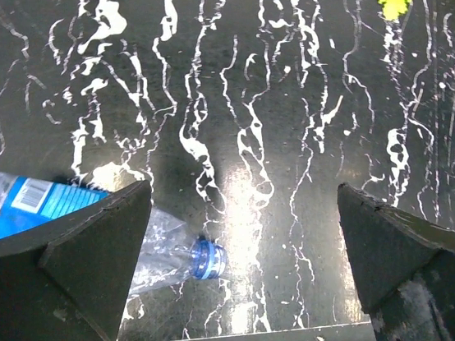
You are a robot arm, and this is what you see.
### How far does the TCP still need to travel forward to reach the level of the blue-labelled bottle near 18,203? In cm, please. Just the number.
3

### How far laterally do the gripper fingers have to travel to be aligned with the blue-labelled bottle near 18,203? In cm, please. Just the number. Positive means right.
-15

